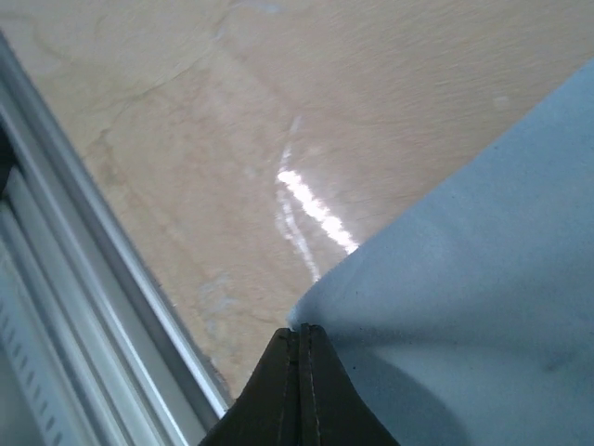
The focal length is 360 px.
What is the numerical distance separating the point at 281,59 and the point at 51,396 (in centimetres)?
24.3

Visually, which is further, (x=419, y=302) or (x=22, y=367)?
(x=22, y=367)

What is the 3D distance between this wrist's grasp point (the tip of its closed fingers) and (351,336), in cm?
2.0

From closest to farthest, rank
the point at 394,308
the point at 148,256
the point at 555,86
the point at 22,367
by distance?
the point at 555,86
the point at 394,308
the point at 148,256
the point at 22,367

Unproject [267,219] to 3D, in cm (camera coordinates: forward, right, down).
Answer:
(12.2, -1.0, 0.0)

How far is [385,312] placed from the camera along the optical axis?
10.1 cm

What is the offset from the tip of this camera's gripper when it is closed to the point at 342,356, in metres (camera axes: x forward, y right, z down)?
(0.015, 0.013, 0.008)

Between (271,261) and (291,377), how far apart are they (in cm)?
5.5

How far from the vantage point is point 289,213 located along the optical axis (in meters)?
0.12

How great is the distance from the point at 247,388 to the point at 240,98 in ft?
0.31

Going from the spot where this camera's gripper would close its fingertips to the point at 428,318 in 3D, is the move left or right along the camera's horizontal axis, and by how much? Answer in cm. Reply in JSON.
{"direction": "right", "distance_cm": 3.4}

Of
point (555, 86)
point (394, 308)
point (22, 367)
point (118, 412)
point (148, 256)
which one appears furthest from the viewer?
point (22, 367)

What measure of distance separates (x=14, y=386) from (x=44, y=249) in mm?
116

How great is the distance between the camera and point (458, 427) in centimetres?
9.4

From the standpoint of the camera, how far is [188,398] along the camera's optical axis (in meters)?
0.15

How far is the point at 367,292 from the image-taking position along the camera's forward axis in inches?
4.09

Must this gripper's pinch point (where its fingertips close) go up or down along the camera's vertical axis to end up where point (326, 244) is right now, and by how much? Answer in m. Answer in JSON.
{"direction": "up", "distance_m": 0.026}

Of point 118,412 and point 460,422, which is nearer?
point 460,422

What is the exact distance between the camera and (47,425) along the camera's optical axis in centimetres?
22.9

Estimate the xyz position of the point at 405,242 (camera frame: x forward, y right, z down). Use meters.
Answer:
(0.097, 0.029, 0.006)

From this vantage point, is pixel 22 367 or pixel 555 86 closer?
pixel 555 86

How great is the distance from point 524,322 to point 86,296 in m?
0.20

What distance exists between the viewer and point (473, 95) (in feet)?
0.28

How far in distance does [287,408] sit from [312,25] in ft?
0.33

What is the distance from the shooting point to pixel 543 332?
82 mm

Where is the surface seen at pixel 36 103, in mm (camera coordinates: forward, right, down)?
(204, -148, -67)

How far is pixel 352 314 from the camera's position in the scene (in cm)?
10.7
